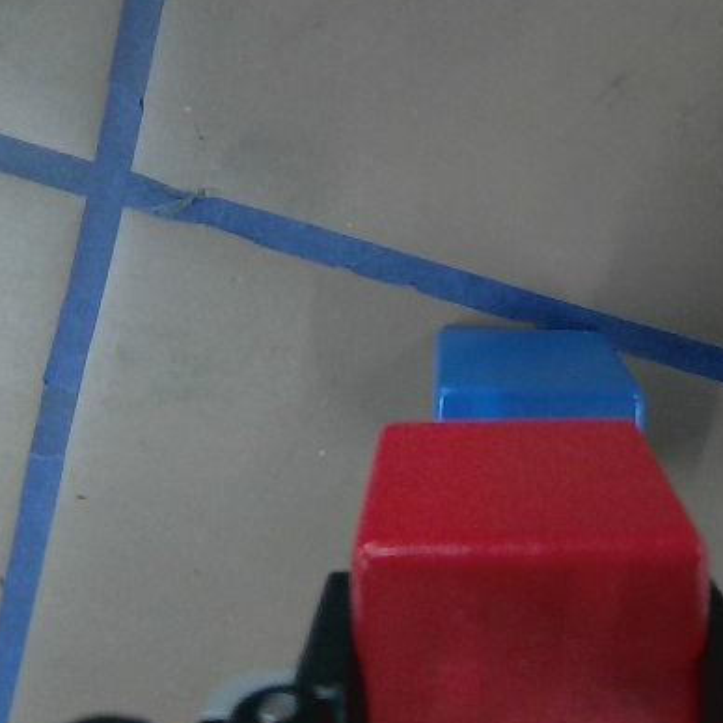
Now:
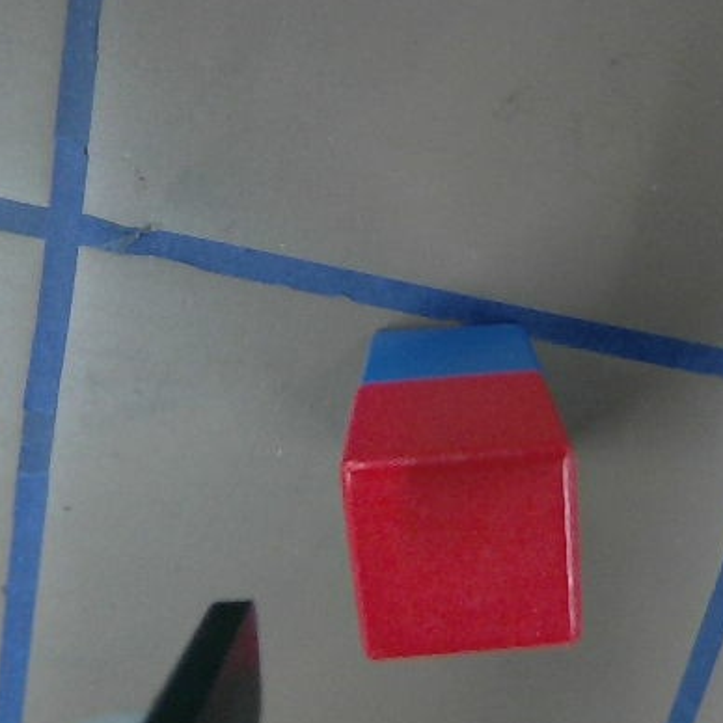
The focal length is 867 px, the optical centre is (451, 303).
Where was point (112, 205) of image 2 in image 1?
[165, 165]
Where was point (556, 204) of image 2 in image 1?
[653, 203]
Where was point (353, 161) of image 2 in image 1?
[435, 137]
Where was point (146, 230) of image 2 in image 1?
[200, 195]
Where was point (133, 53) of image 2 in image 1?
out of view
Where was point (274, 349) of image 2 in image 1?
[328, 338]
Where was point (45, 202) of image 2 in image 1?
[91, 155]
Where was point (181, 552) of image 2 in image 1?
[202, 554]
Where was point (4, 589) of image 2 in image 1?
[2, 581]
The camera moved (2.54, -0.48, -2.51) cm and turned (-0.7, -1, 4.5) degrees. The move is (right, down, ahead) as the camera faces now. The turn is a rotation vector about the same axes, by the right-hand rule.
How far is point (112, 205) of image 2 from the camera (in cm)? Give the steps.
In image 1: (165, 165)
Lens distortion: small
Without the rotation = (165, 165) rotated by (0.7, 1, -4.5) degrees = (171, 177)
Parallax in x = 171 − 112 = 59 px
Pixels from centre = 171 − 451 = -280 px
Depth = (focal length × move right − pixels from centre × move ahead) ÷ parallax = (867 × 2.54 − (-280) × (-2.51)) ÷ 59 = (2202.18 − 702.8) ÷ 59 = 1499.38 ÷ 59 = 25.4 cm
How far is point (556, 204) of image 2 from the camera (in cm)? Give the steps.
In image 1: (653, 203)
Lens distortion: small
Without the rotation = (653, 203) rotated by (0.7, 1, -4.5) degrees = (660, 176)
Parallax in x = 660 − 556 = 104 px
Pixels from centre = 660 − 451 = 209 px
Depth = (focal length × move right − pixels from centre × move ahead) ÷ parallax = (867 × 2.54 − 209 × (-2.51)) ÷ 104 = (2202.18 − (-524.59)) ÷ 104 = 2726.77 ÷ 104 = 26.2 cm
